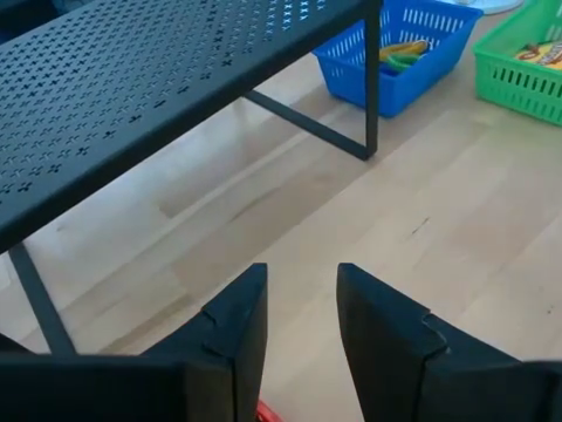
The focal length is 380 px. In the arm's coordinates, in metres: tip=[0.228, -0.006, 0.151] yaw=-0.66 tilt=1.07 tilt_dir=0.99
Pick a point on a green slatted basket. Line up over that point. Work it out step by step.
Green slatted basket: at (549, 94)
Where the gripper would land: (320, 419)
Offset right in the image ~ 0.225 m
Offset up in the image ~ 0.242 m
Image right, in the arm's axes = (cos(yaw), sin(yaw)) = (cos(-0.66), sin(-0.66)) = (0.790, -0.613)
Image up, in the arm's axes = (-sin(yaw), cos(yaw)) = (0.613, 0.790)
Move = offset right * image right + offset up * image up = 0.225 * (0.790, -0.613) + 0.242 * (0.613, 0.790) = (0.326, 0.053) m
Goal = tip + move = (0.228, -0.006) + (0.326, 0.053) = (0.554, 0.047) m
Length of the move = sqrt(0.326**2 + 0.053**2) = 0.330 m
Already lined up (within 0.02 m)? 0.330 >= 0.02, so no
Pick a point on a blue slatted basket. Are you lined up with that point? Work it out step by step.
Blue slatted basket: at (438, 22)
Where the gripper would land: (320, 419)
Offset right in the image ~ 0.171 m
Offset up in the image ~ 0.391 m
Image right, in the arm's axes = (cos(yaw), sin(yaw)) = (cos(-0.66), sin(-0.66)) = (0.790, -0.613)
Image up, in the arm's axes = (-sin(yaw), cos(yaw)) = (0.613, 0.790)
Move = offset right * image right + offset up * image up = 0.171 * (0.790, -0.613) + 0.391 * (0.613, 0.790) = (0.375, 0.204) m
Goal = tip + move = (0.228, -0.006) + (0.375, 0.204) = (0.603, 0.198) m
Length of the move = sqrt(0.375**2 + 0.204**2) = 0.427 m
Lined up (within 0.02 m)? 0.427 >= 0.02, so no
